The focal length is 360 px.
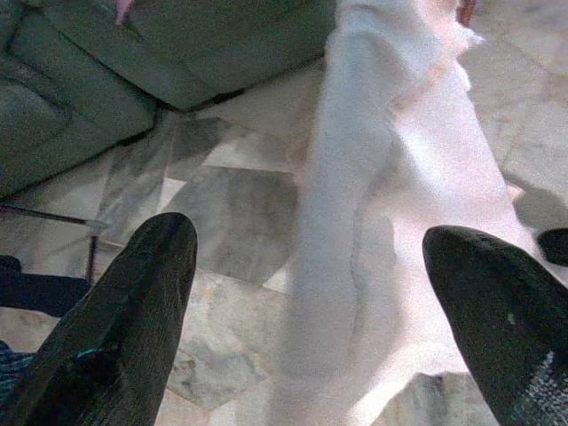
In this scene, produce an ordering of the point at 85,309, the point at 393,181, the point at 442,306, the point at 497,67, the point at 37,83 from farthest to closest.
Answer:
the point at 37,83 → the point at 497,67 → the point at 393,181 → the point at 442,306 → the point at 85,309

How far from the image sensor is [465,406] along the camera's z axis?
0.59 m

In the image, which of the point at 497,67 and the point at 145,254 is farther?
the point at 497,67

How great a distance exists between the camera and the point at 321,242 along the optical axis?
0.348 ft

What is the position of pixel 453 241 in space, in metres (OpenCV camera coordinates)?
(0.041, 0.007, 0.088)

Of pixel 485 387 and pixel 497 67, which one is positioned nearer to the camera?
pixel 485 387

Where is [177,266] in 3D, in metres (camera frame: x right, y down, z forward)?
(-0.026, 0.013, 0.084)

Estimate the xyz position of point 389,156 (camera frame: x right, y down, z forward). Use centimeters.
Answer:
(3.3, -1.8, 11.6)

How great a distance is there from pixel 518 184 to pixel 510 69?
28.8 centimetres

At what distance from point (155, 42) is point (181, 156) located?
35.2 centimetres

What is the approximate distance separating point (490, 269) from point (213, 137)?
3.534ft

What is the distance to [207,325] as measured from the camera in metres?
0.87

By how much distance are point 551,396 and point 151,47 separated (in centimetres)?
100.8

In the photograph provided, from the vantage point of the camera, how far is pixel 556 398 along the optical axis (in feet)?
0.20

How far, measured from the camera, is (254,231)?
2.974ft

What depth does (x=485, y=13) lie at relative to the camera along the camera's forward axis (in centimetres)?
87.4

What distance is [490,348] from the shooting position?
2.83 inches

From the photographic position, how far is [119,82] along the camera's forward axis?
1.01m

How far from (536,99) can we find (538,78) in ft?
0.19

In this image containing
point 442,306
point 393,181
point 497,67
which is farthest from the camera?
point 497,67

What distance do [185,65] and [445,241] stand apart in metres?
0.99

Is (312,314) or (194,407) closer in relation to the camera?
(312,314)

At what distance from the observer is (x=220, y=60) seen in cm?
93.3
